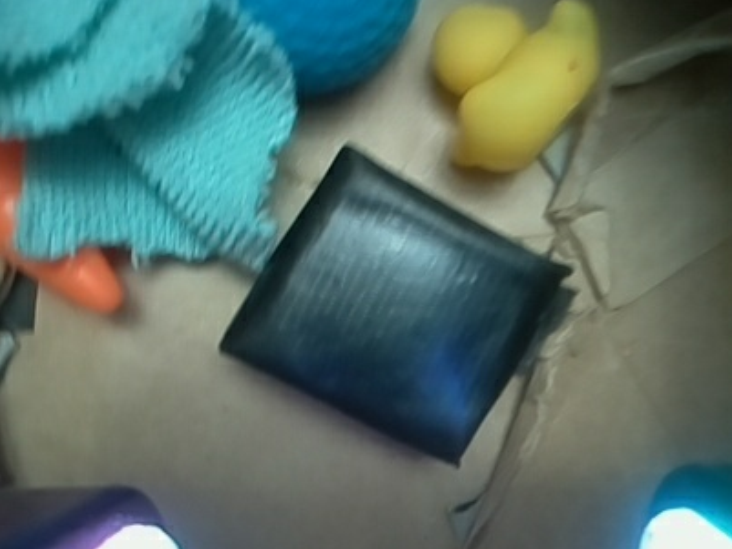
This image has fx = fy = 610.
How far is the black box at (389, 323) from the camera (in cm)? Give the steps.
True size ≈ 4.2 cm
Edge pixels: (340, 411), (455, 208)
Apparent size = √((455 − 340)² + (411 − 208)²) = 233 px
Distance from the camera = focal length × true size / apparent size = 610 × 4.2 / 233 = 11.0 cm
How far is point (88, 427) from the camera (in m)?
0.119
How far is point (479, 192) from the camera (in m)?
0.132
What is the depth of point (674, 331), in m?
0.136
